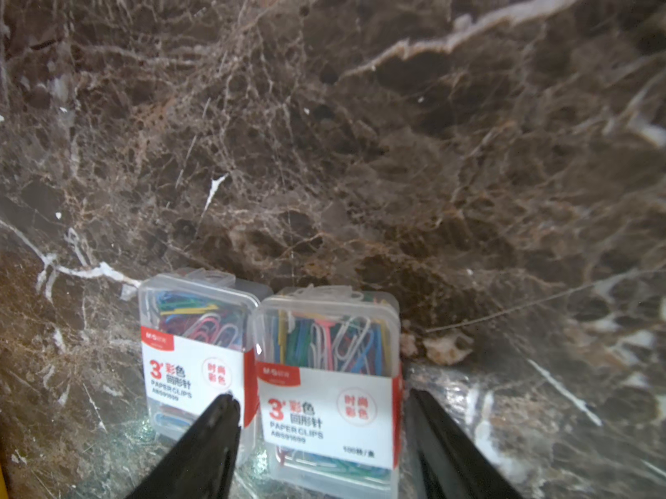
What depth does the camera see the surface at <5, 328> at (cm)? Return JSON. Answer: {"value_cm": 18.2}
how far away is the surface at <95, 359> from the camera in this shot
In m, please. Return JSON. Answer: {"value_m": 0.163}
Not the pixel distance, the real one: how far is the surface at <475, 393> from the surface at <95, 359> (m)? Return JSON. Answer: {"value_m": 0.205}
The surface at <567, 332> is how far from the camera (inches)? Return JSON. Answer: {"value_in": 3.7}
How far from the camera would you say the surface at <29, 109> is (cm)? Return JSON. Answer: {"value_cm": 13.5}
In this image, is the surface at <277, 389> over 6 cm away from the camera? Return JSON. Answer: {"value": true}
